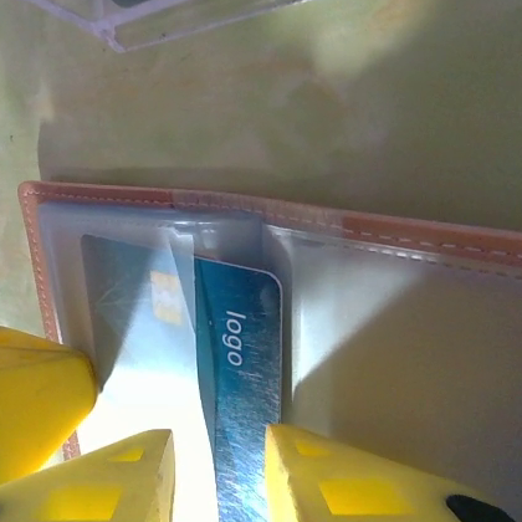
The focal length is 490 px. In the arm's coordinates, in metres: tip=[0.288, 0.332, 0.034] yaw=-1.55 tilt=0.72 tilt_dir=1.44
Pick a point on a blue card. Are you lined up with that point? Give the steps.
Blue card: pixel (239, 348)
Spot straight below the gripper: (262, 414)
Offset right in the image ≈ -0.006 m
Offset up in the image ≈ 0.014 m
Image right, in the arm's axes = (cos(yaw), sin(yaw)) = (cos(-1.55), sin(-1.55)) = (0.021, -1.000)
Image up, in the arm's axes = (-sin(yaw), cos(yaw)) = (1.000, 0.021)
Move = offset right * image right + offset up * image up = -0.006 * (0.021, -1.000) + 0.014 * (1.000, 0.021) = (0.014, 0.006) m
Target = tip + move = (0.288, 0.332) + (0.014, 0.006) = (0.302, 0.338) m
Distance to move = sqrt(0.014^2 + 0.006^2) = 0.015 m
Lined up (within 0.02 m)? 0.015 < 0.02, so yes
